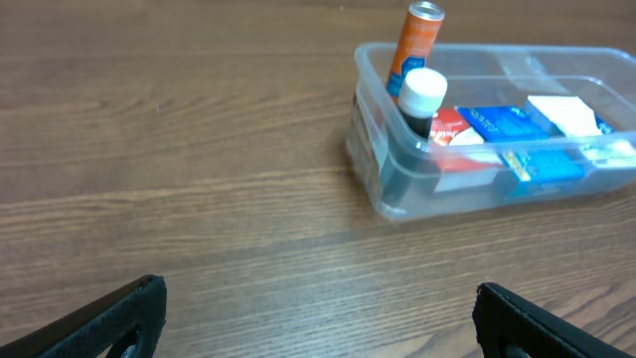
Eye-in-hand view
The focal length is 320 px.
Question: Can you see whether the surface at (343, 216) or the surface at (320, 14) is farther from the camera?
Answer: The surface at (320, 14)

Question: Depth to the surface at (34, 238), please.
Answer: 231 millimetres

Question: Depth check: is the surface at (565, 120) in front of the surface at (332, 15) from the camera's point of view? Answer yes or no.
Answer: Yes

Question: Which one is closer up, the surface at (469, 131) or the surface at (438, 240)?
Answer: The surface at (438, 240)

